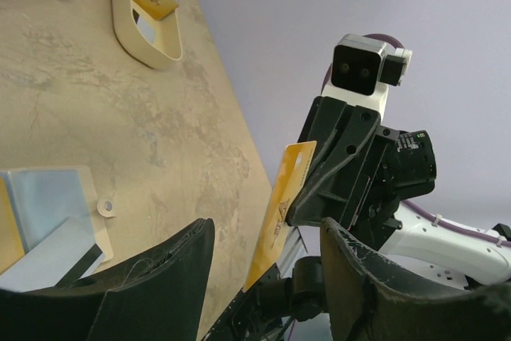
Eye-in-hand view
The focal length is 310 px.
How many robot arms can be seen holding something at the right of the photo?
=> There is one robot arm holding something there.
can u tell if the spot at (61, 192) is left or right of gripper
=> left
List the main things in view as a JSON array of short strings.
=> ["robot arm with a black gripper", "thin yellow-orange item held by the gripper", "cream container with rounded corners", "shallow holder with flat pale items", "tan table", "black gripper fingers in the foreground"]
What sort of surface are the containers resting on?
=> A tan, lightly marked tabletop
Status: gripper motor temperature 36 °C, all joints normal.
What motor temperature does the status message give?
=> 36 °C
